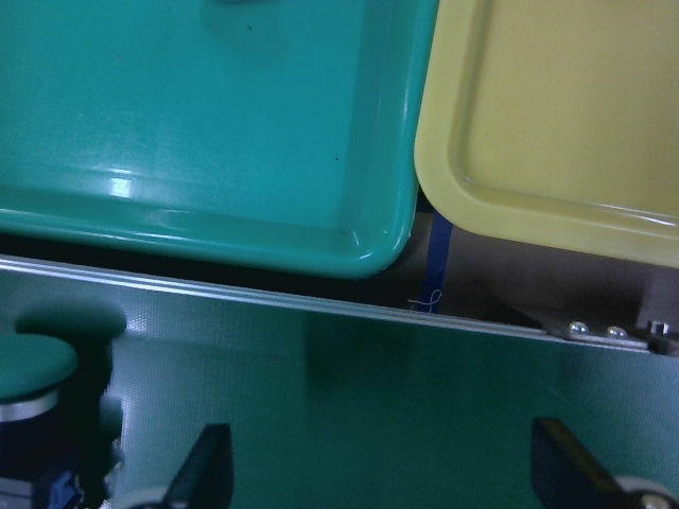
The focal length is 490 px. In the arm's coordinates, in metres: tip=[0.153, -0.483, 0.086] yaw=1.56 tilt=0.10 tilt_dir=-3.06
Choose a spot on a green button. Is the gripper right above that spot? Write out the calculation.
Green button: pixel (36, 361)
Spot straight below the gripper: (374, 412)
Offset right in the picture: about -0.111 m
Offset up in the picture: about 0.025 m
Picture right, in the arm's axes = (cos(yaw), sin(yaw)) = (cos(1.56), sin(1.56)) = (0.011, 1.000)
Picture up, in the arm's axes = (-sin(yaw), cos(yaw)) = (-1.000, 0.011)
Move = offset right * picture right + offset up * picture up = -0.111 * (0.011, 1.000) + 0.025 * (-1.000, 0.011) = (-0.026, -0.111) m
Goal = tip + move = (0.153, -0.483) + (-0.026, -0.111) = (0.127, -0.594) m
Distance to move = sqrt((-0.026)^2 + (-0.111)^2) = 0.114 m
Lined up (within 0.02 m)? 0.114 >= 0.02, so no
